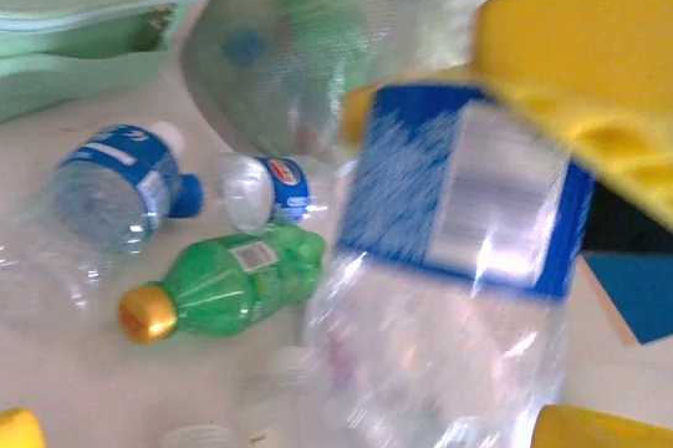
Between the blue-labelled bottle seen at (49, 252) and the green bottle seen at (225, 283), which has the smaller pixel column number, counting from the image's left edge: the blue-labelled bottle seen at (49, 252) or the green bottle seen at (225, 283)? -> The blue-labelled bottle.
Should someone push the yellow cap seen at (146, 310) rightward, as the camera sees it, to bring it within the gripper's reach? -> Yes.
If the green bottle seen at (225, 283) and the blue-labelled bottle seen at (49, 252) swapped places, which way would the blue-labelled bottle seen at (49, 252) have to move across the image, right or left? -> Right.
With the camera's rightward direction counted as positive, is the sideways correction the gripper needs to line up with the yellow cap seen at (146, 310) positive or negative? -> Negative.
